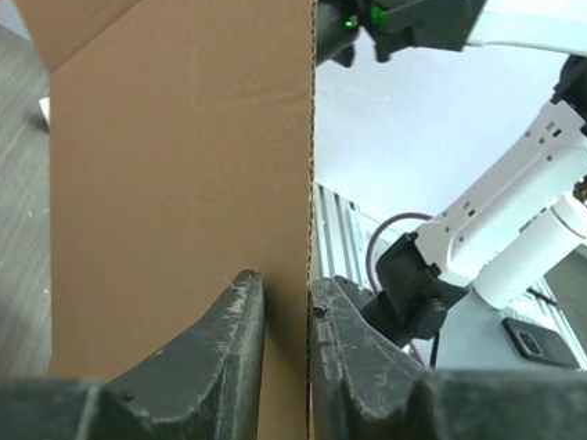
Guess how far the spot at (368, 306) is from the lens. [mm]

~661 mm

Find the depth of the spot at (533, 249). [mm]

~931 mm

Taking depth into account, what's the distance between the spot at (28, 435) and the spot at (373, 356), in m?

~0.063 m

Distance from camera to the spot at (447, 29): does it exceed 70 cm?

Nope

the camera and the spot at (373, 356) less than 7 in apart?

Yep

